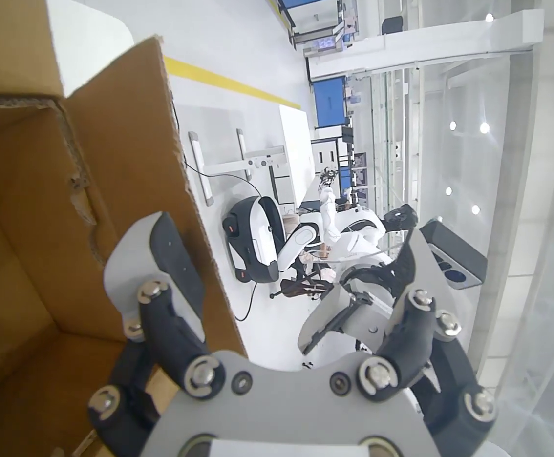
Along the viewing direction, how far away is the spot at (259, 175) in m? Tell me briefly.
It's 2.69 m away.
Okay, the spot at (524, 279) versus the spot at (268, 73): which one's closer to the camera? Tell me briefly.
It looks like the spot at (268, 73) is nearer.
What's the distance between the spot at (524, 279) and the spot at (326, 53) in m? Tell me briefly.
Roughly 6.76 m in a straight line.
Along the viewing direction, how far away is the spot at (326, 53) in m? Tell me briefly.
About 5.11 m from the camera.
